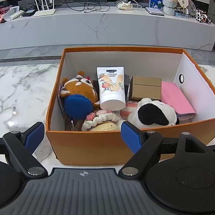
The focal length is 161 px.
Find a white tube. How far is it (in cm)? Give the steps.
Position in the image: (110, 86)
Endpoints: (99, 89), (124, 87)
Span in pixels = √((124 - 99)² + (89 - 87)²) = 25 px
Real span ≈ 4.4 cm
Distance from the camera = focal length · real span / span in pixels = 161 · 4.4 / 25 = 28.3 cm
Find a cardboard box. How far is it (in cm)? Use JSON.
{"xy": [146, 88], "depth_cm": 28.4}
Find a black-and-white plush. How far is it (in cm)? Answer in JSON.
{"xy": [153, 114], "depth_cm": 22.9}
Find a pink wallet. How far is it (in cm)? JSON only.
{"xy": [177, 99], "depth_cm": 30.4}
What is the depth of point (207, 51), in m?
1.33
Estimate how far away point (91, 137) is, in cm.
19.3
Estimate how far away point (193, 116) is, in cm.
28.5
